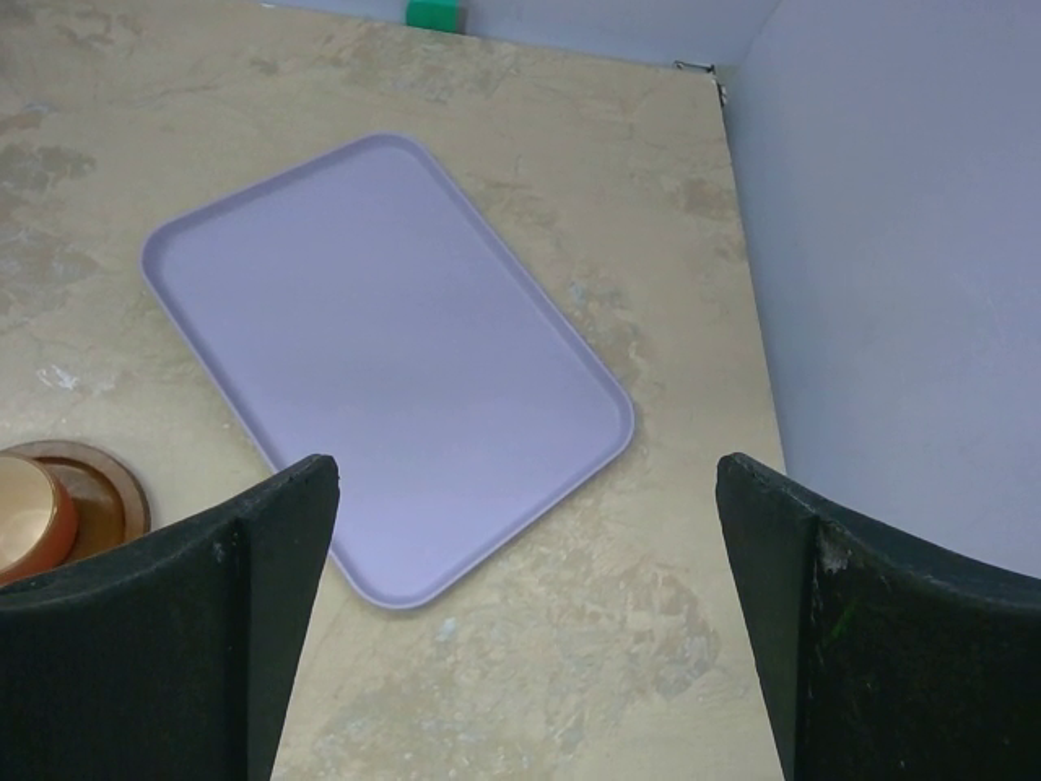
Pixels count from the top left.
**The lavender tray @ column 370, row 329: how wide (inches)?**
8.7 in

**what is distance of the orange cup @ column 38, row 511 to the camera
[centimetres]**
30.8 cm

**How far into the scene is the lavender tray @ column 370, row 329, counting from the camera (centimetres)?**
44.1 cm

